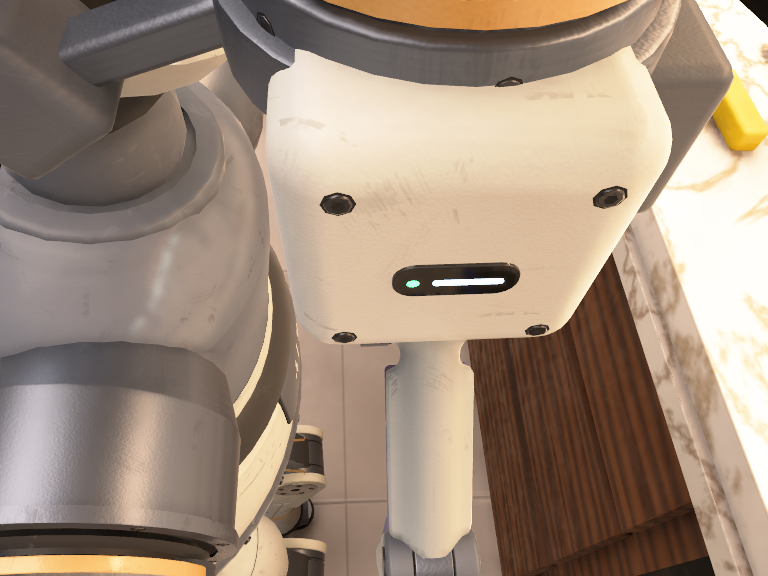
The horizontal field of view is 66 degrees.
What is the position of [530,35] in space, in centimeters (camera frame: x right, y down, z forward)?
(1.7, -2.9, 6.8)

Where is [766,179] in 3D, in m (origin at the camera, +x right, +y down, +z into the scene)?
(0.381, -0.108, 0.593)

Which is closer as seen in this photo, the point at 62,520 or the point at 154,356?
the point at 62,520

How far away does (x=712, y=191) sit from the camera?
0.578 m

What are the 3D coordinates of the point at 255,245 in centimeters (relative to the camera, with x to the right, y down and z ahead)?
(-5.9, -2.0, 27.5)

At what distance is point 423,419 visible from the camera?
0.118m

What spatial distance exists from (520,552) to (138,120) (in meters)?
1.034

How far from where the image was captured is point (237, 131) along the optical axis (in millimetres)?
288

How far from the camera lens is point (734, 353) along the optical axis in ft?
1.580

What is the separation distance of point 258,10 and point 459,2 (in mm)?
28

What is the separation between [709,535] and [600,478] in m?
0.287

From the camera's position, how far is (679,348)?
1.694 ft

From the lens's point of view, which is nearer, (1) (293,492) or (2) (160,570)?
(2) (160,570)

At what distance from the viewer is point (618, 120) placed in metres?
0.070

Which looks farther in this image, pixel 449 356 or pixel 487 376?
pixel 487 376

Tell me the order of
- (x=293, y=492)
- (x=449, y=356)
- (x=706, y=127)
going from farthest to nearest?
(x=293, y=492) > (x=706, y=127) > (x=449, y=356)

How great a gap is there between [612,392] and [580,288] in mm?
674

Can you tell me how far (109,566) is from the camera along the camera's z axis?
19.1 centimetres

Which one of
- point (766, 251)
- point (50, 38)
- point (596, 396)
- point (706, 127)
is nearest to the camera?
point (50, 38)

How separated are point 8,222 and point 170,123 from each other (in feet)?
0.223

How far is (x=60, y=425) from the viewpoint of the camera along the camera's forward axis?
199mm

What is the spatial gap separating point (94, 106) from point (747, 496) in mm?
494

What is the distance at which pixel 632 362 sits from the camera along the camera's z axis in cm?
66.6
